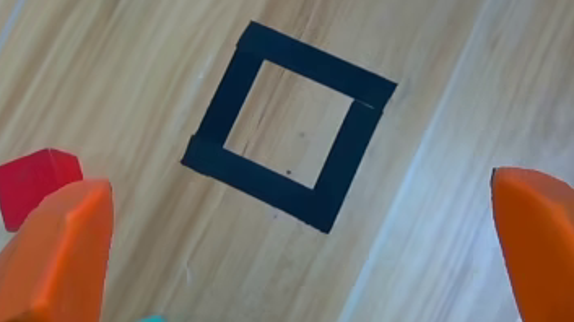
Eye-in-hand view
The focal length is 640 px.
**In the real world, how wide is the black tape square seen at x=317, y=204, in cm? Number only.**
10.1

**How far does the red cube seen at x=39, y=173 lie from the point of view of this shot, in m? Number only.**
0.377

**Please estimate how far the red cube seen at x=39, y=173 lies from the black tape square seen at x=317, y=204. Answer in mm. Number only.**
167

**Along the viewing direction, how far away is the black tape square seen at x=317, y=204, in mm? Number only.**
391

